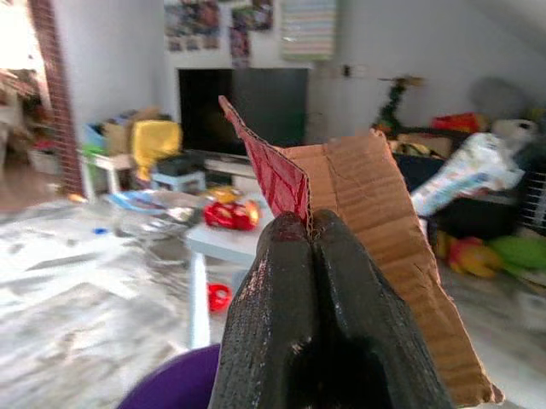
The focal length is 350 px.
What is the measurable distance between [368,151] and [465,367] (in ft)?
0.306

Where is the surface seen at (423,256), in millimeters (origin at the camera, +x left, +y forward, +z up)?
(-58, 131, -21)

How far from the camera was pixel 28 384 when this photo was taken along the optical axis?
3.572 feet

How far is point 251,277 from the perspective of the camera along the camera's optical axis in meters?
0.070

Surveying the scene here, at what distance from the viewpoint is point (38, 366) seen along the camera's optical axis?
1.148 meters

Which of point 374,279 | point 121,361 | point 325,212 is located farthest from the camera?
point 121,361

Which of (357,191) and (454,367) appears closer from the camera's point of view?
(454,367)

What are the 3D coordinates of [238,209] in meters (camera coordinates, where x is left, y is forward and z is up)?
(0.102, 1.088, -0.028)

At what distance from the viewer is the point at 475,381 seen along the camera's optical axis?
0.100 metres

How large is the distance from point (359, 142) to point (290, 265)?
4.37 inches

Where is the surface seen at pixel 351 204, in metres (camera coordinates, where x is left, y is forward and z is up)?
(-0.034, 0.145, -0.002)

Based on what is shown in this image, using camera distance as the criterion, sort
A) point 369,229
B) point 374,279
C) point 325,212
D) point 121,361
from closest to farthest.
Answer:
point 374,279, point 325,212, point 369,229, point 121,361

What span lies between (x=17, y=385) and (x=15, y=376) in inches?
1.83

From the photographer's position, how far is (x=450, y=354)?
104 mm

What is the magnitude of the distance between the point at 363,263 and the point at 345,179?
0.292 feet

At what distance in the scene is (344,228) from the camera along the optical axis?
0.081 m

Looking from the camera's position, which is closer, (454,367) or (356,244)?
(356,244)

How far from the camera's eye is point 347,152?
0.161 m

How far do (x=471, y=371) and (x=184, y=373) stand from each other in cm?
42.7

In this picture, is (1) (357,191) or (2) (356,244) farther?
(1) (357,191)

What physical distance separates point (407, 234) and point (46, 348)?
1.468m

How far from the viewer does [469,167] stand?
4.350 feet

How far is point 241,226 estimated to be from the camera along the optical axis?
1095 millimetres
